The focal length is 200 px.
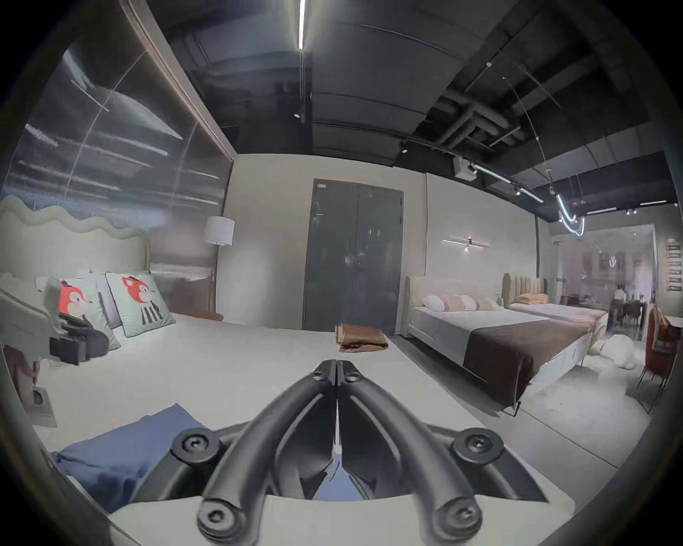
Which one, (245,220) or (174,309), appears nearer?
(174,309)

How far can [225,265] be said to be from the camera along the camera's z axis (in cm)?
271.8

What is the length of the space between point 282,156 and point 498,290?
4.732 m

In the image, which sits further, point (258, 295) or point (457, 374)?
point (258, 295)

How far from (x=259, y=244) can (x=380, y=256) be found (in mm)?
1817

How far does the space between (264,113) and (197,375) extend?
159.60 inches

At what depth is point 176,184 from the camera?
1.512 meters

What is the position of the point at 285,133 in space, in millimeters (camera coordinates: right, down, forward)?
(-955, -2382, 2819)

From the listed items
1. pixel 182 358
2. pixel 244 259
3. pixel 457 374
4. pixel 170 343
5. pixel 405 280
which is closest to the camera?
pixel 182 358

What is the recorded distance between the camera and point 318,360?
87.2 cm

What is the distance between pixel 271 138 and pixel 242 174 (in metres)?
0.804

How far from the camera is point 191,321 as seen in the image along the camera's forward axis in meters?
1.134

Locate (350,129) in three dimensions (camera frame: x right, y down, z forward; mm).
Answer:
(120, -1905, 2237)

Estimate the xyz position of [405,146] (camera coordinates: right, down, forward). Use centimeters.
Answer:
(82.5, -164.4, 218.6)

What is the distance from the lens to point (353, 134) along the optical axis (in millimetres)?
2328

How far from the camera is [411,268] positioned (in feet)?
10.191

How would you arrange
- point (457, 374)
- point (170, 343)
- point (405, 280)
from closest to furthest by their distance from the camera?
point (170, 343) < point (457, 374) < point (405, 280)

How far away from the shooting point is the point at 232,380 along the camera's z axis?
0.588 m

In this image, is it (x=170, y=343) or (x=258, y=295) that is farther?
(x=258, y=295)

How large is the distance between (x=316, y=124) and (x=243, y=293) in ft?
8.360

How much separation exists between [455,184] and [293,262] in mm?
3243

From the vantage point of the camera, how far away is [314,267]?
9.594 ft

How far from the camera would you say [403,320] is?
119.47 inches
